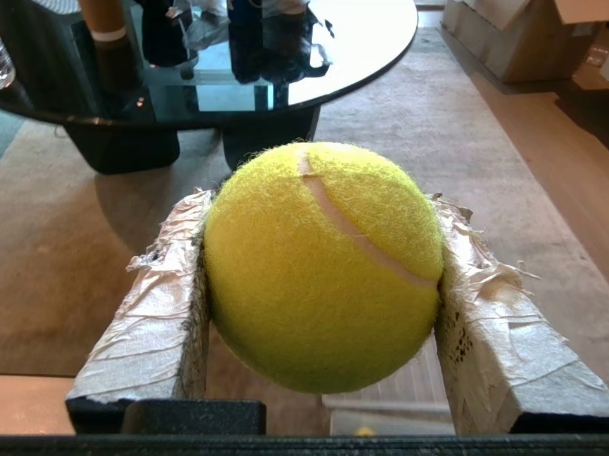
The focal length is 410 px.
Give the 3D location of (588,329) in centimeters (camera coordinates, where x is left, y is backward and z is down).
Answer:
(-59.4, -88.2, 21.4)

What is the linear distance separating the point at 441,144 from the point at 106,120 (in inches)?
39.92

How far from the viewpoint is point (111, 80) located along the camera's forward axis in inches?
24.09

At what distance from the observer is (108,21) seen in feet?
2.226

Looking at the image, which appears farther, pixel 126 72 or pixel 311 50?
pixel 311 50

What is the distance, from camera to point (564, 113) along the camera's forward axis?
1441 mm

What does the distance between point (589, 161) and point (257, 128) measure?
1024 mm

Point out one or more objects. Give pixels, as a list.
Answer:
- tennis ball (323, 265)

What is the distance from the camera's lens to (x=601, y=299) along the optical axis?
93.6 cm

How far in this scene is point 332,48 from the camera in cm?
72.1

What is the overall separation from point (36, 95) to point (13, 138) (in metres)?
0.793

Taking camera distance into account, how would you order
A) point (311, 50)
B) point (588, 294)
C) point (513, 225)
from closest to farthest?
point (311, 50)
point (588, 294)
point (513, 225)

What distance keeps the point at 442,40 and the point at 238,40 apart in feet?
4.341

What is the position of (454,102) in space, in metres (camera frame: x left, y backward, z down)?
(-0.515, -1.439, -0.436)

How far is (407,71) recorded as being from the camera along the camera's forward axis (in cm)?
155.9

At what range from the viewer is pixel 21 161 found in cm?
111.6

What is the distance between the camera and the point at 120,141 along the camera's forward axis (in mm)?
1011
